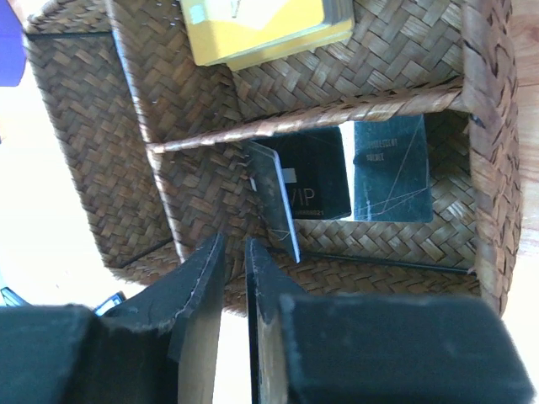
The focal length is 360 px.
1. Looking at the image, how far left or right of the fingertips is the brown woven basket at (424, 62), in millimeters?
right: 88 millimeters
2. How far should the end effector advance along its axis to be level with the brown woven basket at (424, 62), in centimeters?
about 7.5 centimeters
